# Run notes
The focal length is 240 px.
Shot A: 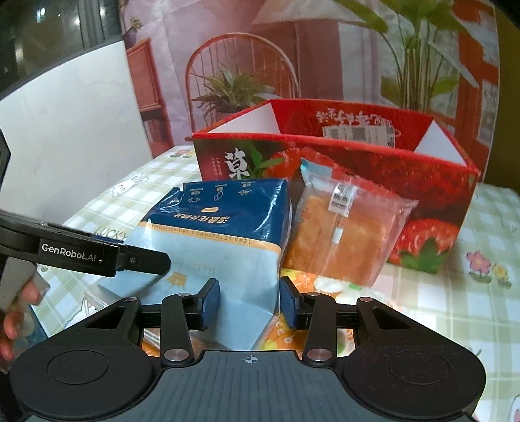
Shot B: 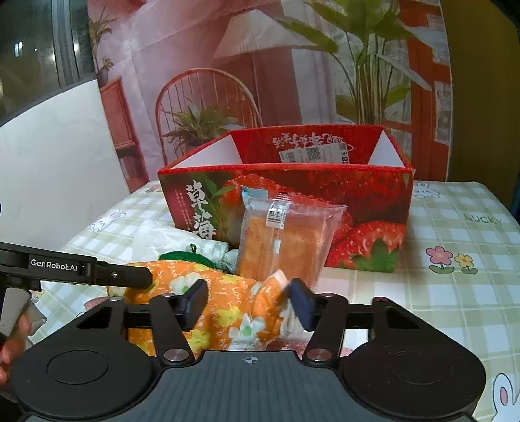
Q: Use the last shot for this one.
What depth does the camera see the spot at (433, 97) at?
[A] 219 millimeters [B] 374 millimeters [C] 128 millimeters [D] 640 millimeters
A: [B] 374 millimeters
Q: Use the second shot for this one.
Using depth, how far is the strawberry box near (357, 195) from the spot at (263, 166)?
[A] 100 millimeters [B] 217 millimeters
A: [A] 100 millimeters
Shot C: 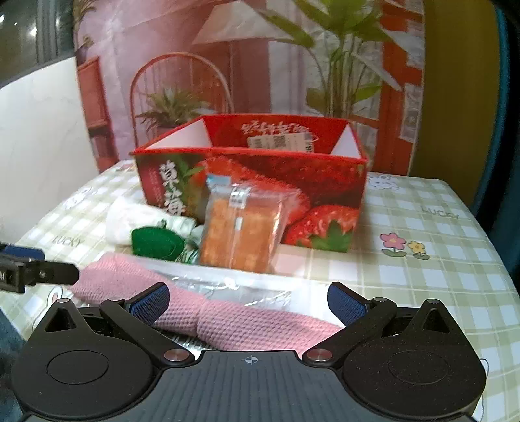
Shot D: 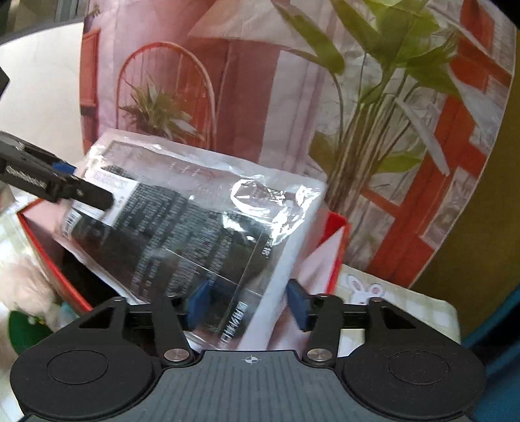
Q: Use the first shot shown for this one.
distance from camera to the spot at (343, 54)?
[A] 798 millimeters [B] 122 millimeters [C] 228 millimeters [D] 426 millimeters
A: [D] 426 millimeters
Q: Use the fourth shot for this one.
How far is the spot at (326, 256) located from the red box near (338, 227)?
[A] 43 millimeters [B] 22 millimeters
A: [A] 43 millimeters
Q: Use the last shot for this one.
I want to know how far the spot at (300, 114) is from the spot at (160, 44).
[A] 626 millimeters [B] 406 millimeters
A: [B] 406 millimeters
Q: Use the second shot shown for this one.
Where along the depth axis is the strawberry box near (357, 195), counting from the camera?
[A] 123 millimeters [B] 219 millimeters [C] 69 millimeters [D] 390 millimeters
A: [B] 219 millimeters
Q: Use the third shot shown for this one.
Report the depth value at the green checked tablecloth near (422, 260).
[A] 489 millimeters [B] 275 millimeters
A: [B] 275 millimeters
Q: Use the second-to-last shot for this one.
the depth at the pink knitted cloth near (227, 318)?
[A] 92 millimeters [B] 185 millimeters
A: [B] 185 millimeters
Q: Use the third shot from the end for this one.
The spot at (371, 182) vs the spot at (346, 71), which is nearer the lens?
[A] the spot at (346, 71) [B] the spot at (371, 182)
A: [B] the spot at (371, 182)
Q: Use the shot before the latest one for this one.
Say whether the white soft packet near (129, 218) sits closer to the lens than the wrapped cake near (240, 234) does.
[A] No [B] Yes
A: [A] No
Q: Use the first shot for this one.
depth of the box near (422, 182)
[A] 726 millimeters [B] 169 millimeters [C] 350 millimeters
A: [B] 169 millimeters
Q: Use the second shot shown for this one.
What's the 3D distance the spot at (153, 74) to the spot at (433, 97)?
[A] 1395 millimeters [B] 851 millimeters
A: [B] 851 millimeters
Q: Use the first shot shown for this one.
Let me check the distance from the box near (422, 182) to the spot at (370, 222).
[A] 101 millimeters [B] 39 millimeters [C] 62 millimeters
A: [C] 62 millimeters
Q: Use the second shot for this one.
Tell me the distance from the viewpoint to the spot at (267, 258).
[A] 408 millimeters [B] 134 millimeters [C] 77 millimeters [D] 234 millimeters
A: [D] 234 millimeters
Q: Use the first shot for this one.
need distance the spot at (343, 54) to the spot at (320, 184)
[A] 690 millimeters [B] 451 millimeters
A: [B] 451 millimeters
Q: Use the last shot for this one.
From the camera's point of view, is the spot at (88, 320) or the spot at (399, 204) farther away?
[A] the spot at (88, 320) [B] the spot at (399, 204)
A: [B] the spot at (399, 204)
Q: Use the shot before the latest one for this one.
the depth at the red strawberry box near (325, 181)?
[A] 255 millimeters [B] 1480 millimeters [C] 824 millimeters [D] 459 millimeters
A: [A] 255 millimeters
